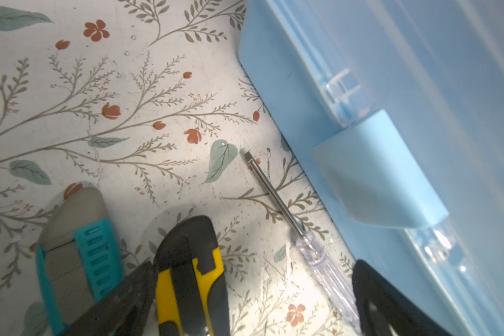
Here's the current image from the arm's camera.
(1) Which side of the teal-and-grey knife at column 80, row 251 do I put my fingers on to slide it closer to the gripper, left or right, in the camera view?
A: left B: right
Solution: A
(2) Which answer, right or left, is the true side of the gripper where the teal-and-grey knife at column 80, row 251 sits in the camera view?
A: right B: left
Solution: B
